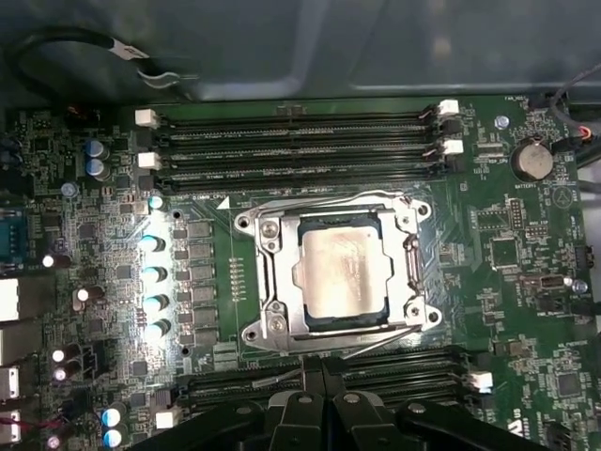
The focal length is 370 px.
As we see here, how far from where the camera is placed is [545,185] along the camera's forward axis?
207 millimetres

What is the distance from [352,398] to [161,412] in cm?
9.2

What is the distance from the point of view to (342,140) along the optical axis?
0.19 meters

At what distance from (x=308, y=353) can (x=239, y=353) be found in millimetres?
34

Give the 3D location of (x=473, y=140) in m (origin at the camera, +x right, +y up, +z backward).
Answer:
(0.097, 0.049, -0.204)

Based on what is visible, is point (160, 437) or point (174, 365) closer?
point (160, 437)

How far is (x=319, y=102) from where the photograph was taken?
194mm

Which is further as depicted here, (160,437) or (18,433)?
(18,433)

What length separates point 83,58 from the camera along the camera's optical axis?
14.4cm

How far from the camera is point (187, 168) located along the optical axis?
0.597ft

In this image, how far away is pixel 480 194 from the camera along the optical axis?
20.2 cm

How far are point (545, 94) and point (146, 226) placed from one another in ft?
0.75

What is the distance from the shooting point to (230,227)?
185 millimetres

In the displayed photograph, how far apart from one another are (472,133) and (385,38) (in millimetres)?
86

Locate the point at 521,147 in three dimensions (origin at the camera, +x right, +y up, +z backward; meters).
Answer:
(0.123, 0.045, -0.203)

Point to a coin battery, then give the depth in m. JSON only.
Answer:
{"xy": [533, 161], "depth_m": 0.201}

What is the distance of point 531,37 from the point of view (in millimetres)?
156

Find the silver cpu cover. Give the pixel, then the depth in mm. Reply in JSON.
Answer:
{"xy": [271, 287], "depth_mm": 181}

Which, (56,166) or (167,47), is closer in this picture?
(167,47)
